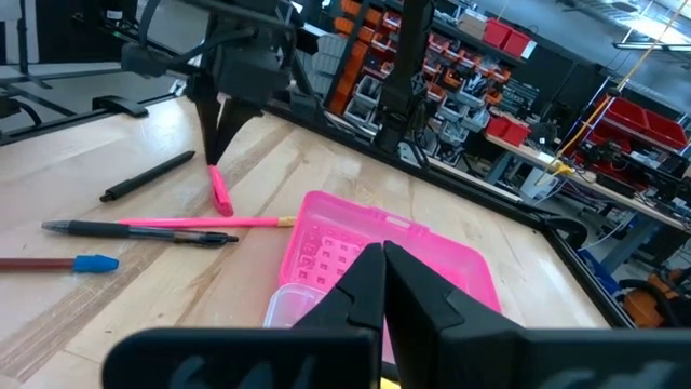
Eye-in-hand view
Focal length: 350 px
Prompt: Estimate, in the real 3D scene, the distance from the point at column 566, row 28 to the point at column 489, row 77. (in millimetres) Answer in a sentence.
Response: A straight line from the point at column 566, row 28 to the point at column 489, row 77 would be 2361 mm long.

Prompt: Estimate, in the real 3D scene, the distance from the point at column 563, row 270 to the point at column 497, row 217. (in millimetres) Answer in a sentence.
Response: A straight line from the point at column 563, row 270 to the point at column 497, row 217 would be 142 mm long.

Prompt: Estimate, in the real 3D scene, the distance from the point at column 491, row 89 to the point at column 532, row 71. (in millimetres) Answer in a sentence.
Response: A straight line from the point at column 491, row 89 to the point at column 532, row 71 would be 1849 mm long.

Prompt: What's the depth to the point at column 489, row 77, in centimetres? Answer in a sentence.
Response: The point at column 489, row 77 is at a depth of 191.1 cm.

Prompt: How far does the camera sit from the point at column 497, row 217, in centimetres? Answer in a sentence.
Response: The camera is separated from the point at column 497, row 217 by 66.4 cm.

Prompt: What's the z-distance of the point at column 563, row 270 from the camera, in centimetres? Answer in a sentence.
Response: The point at column 563, row 270 sits 56.9 cm from the camera.

